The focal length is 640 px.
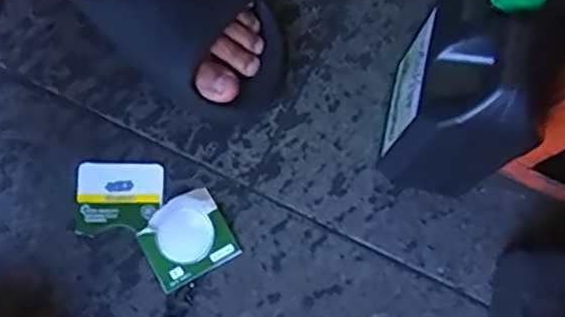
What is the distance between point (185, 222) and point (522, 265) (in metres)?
0.246

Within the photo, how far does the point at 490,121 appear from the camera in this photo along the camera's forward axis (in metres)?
0.375

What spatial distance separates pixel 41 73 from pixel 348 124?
262 millimetres

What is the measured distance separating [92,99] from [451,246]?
31.3cm

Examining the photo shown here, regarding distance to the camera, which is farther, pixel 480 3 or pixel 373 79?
pixel 373 79

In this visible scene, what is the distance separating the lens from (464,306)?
505 mm

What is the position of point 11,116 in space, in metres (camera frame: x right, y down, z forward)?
(-0.227, -0.035, 0.517)

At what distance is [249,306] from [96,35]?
0.261 m

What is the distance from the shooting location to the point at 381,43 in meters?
0.563

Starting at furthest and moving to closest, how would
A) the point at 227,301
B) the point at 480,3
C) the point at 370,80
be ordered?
1. the point at 370,80
2. the point at 227,301
3. the point at 480,3

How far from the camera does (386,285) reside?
50.5cm

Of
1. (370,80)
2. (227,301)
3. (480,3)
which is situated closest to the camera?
(480,3)

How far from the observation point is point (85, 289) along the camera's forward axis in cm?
48.1

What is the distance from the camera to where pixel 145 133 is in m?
0.524

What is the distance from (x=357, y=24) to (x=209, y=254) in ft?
0.779

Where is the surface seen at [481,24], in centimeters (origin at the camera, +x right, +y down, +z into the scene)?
(11.5, -7.8, 39.1)

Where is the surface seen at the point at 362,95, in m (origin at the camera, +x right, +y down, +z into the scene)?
(0.065, -0.052, 0.547)

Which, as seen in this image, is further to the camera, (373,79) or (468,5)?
(373,79)

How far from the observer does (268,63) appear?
1.731ft

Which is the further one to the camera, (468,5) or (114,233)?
(114,233)

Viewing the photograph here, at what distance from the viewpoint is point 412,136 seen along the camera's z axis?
435 millimetres

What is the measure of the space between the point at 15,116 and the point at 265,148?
211 millimetres

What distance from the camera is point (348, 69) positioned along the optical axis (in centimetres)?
55.5
